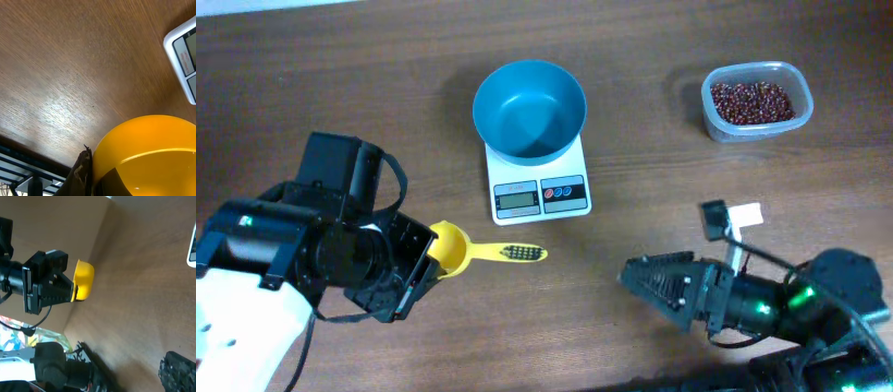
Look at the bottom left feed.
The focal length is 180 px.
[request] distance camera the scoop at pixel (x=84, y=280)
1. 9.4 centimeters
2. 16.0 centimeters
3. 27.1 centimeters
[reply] 3. 27.1 centimeters
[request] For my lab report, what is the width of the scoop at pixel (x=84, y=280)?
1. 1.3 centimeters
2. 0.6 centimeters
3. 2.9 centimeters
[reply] 3. 2.9 centimeters
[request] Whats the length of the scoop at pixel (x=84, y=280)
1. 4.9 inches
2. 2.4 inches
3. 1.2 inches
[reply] 2. 2.4 inches
